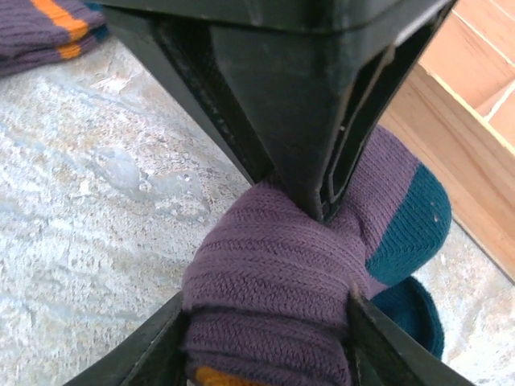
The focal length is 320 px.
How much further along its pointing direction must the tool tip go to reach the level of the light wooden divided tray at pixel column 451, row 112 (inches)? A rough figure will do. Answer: about 4 inches
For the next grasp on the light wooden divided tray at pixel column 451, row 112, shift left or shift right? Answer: right
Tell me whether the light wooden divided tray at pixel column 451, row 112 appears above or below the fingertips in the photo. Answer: above
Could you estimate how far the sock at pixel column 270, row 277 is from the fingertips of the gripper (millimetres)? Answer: about 26 millimetres
